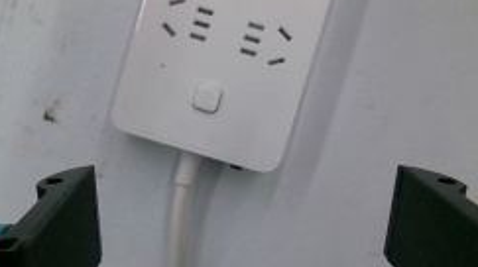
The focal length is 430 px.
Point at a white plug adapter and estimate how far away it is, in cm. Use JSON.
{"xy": [231, 20], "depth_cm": 20.3}
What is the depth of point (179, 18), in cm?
20.3
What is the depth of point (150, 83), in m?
0.21
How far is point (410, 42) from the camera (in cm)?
23.0
